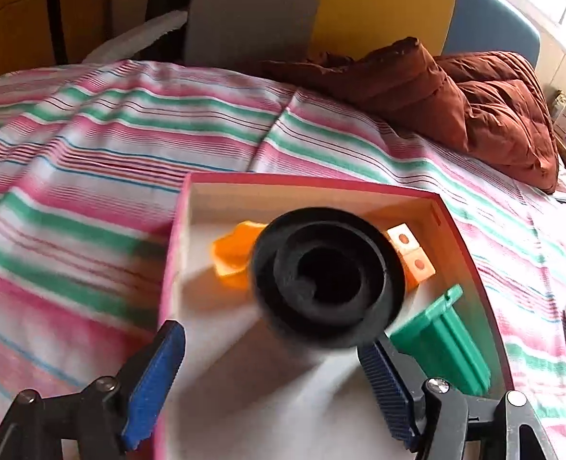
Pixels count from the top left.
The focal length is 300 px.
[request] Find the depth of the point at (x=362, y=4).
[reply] 61.5 cm
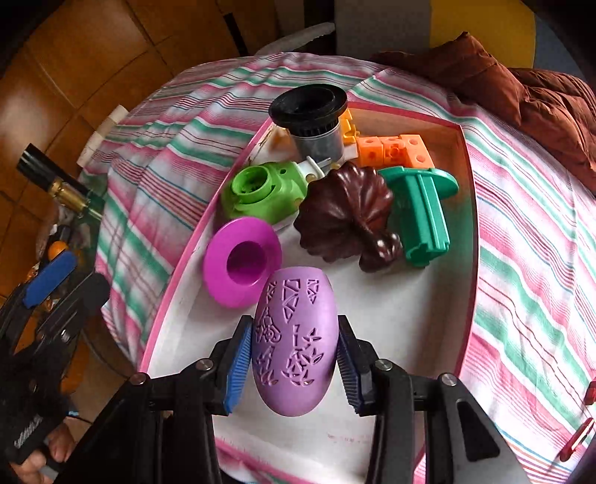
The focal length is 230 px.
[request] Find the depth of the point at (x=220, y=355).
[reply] 8.3 cm
